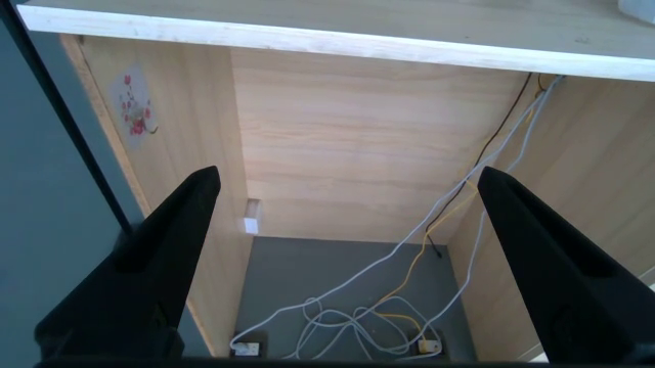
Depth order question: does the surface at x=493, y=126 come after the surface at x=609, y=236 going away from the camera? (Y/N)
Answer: Y
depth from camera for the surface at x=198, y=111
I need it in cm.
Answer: 66 centimeters
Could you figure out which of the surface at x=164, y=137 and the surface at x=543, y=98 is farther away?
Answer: the surface at x=543, y=98
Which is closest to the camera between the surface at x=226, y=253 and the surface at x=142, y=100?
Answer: the surface at x=142, y=100
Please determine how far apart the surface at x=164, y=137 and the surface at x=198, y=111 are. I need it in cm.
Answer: 15 centimeters
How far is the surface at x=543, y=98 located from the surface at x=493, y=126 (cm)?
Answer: 14 centimeters
